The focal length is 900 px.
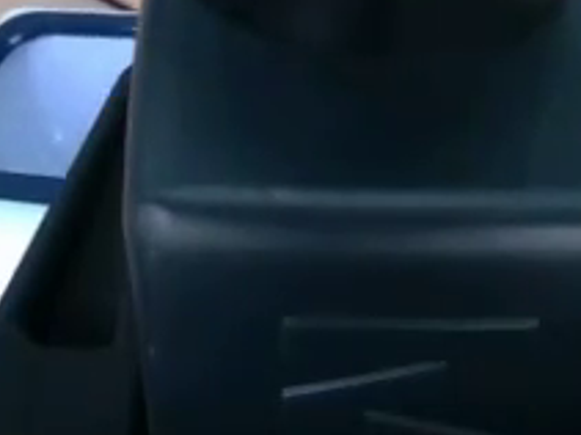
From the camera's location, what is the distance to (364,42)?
0.205 ft

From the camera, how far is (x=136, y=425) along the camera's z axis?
0.242 ft

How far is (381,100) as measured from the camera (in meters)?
0.06

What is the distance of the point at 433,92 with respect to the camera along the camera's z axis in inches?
2.42

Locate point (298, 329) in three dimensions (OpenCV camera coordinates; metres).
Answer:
(0.000, 0.007, 0.060)

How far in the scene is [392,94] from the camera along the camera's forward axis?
0.200 feet

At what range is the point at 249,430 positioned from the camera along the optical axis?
0.07m

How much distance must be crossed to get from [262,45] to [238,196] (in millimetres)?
14

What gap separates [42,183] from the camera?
24.4cm

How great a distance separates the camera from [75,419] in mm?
73

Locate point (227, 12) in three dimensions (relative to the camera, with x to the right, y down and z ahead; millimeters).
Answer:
(-5, -15, 65)

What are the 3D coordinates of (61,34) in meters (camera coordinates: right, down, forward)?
(-0.078, -0.062, 0.296)

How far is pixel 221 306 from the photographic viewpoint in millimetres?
58
